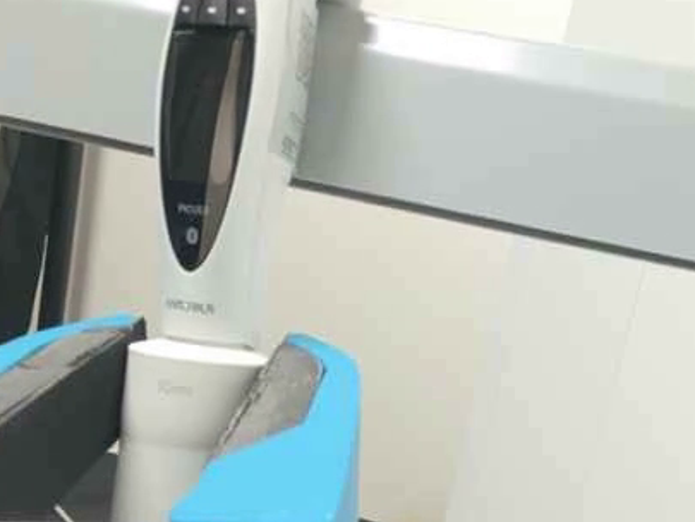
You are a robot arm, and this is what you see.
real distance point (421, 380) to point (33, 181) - 23.5 in.
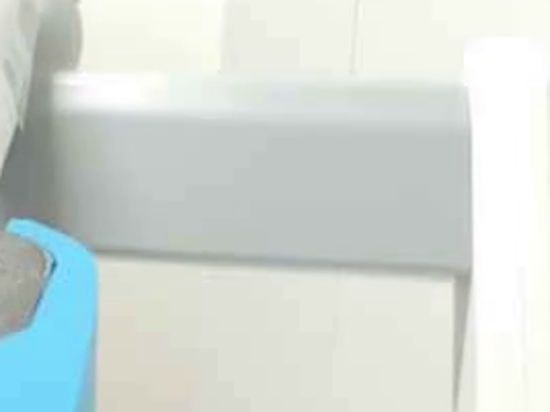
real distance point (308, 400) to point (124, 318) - 25.1 in.
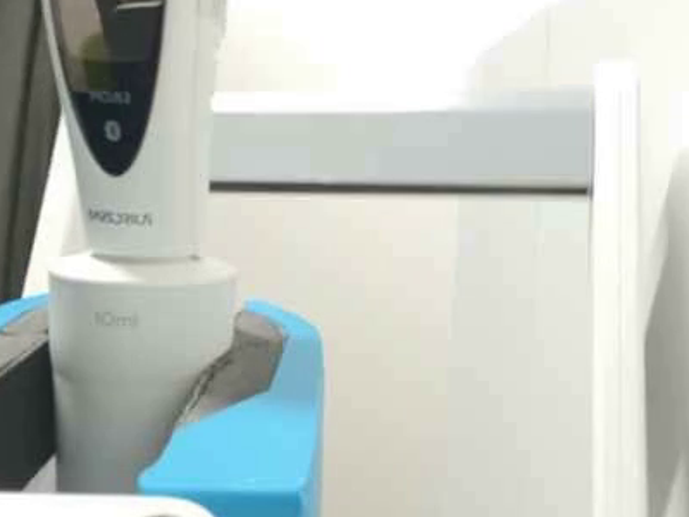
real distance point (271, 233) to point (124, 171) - 43.7 in.
